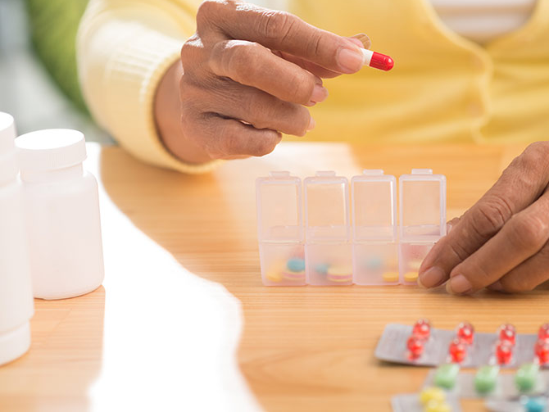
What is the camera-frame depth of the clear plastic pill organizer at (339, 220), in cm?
92.2
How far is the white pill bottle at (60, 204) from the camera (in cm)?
89.8
